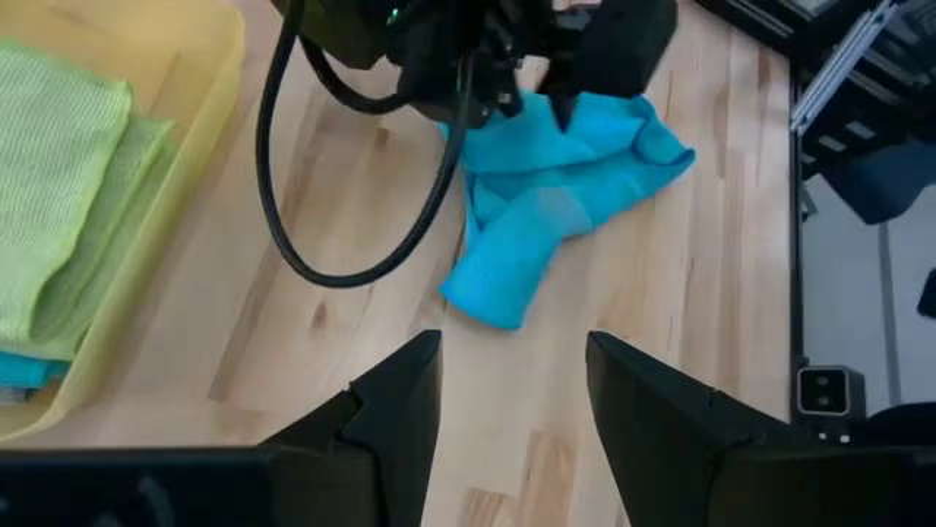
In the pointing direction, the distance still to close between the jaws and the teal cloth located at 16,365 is 9.8 cm.
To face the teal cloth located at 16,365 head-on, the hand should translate 22.9 cm left and 6.5 cm down.
